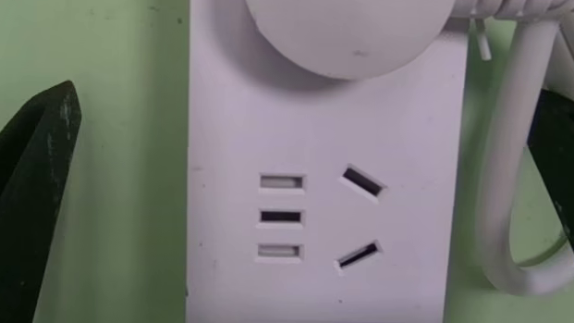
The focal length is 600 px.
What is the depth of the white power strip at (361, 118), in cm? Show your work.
Physical size ≈ 4.5 cm
Edge pixels: (190, 116), (460, 120)
Size in the image = sqrt((460 - 190)^2 + (120 - 116)^2) = 270 px
Distance = focal length * physical size / size in the image = 600 * 4.5 / 270 = 10.0 cm
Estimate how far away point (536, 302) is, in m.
0.14
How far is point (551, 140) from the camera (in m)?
0.11
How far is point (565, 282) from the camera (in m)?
0.14
